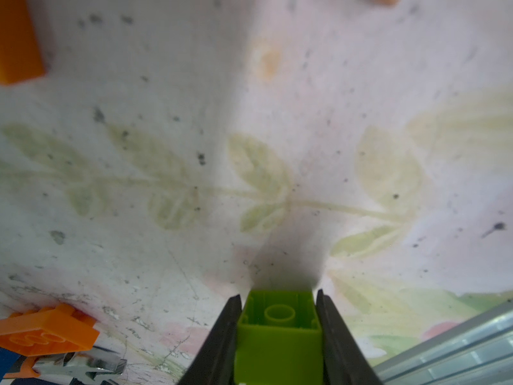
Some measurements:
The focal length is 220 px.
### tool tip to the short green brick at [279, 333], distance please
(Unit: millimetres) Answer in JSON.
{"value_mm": 18}

